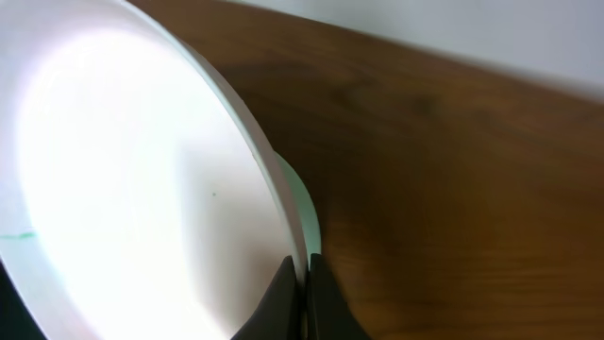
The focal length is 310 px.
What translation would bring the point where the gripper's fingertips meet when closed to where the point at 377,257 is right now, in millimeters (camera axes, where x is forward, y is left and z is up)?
(190, -73, -48)

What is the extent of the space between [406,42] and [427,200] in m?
0.192

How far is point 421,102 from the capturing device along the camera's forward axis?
1.128 ft

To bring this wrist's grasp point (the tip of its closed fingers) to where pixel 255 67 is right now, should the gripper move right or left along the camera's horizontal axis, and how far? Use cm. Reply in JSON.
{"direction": "left", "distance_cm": 4.9}

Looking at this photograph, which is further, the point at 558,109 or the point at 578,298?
the point at 558,109

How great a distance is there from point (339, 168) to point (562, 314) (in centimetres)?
24.8

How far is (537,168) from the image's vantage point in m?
0.331

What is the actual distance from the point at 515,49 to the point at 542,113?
0.081 m

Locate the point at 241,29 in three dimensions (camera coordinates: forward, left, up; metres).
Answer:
(0.353, 0.067, 0.161)

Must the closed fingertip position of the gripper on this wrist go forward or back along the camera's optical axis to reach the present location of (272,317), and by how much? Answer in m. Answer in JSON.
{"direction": "back", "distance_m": 0.035}

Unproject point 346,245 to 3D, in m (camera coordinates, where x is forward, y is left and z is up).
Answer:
(0.286, -0.044, -0.071)

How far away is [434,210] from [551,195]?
0.440ft

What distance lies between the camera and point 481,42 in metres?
0.343

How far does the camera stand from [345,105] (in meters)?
0.334

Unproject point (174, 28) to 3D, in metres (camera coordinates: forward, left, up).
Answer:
(0.345, 0.142, 0.159)

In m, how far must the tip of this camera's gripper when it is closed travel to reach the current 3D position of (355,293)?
0.200

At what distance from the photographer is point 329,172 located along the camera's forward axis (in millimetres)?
307

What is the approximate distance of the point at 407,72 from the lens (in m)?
0.355

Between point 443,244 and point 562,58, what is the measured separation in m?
0.258

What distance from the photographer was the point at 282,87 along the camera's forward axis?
0.334 m

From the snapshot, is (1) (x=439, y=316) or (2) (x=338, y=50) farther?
(2) (x=338, y=50)

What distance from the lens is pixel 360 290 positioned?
0.898 feet

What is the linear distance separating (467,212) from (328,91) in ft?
0.626

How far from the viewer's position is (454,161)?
0.324 meters
